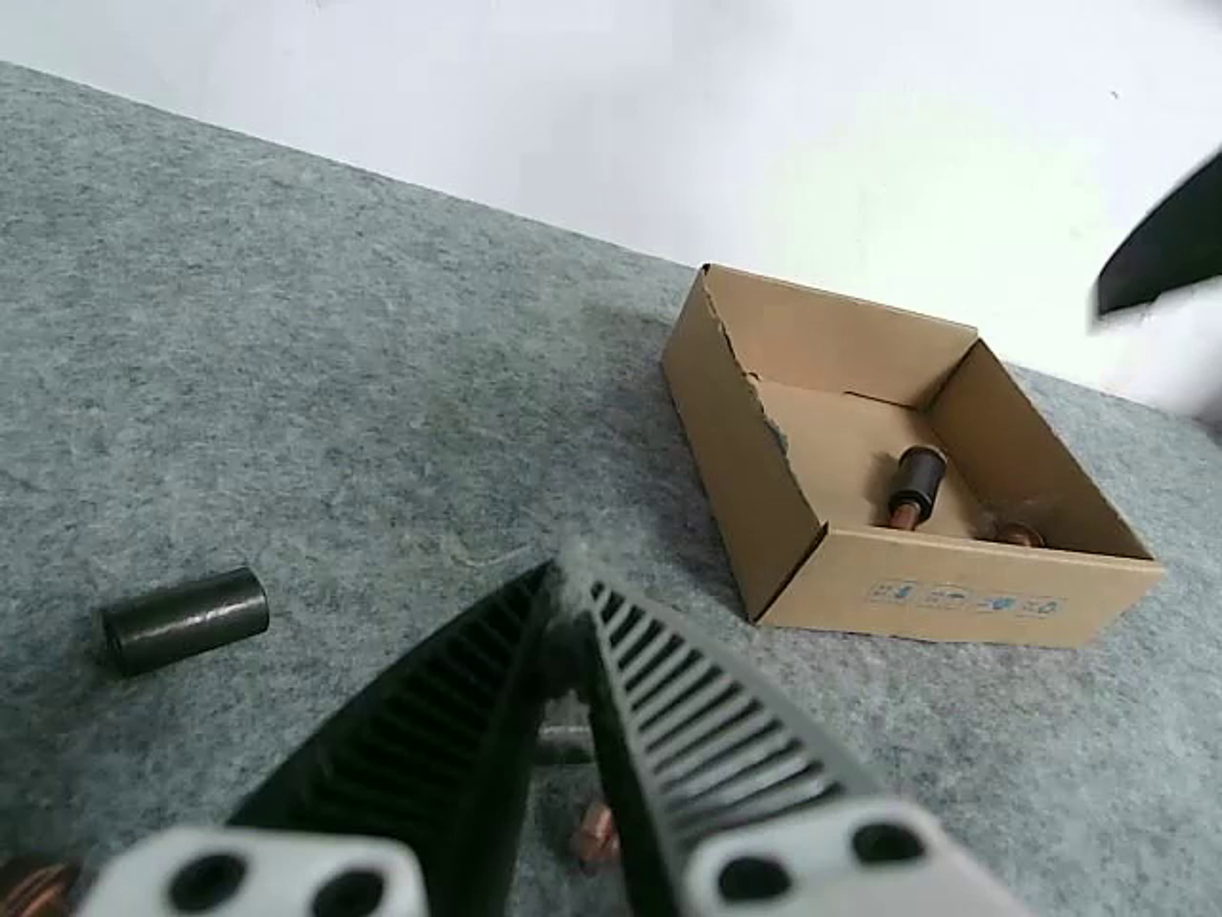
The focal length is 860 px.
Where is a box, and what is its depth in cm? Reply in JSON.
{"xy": [802, 553], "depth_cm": 26.7}
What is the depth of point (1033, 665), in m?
0.327
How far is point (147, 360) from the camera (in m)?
0.280
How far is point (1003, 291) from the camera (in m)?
0.518
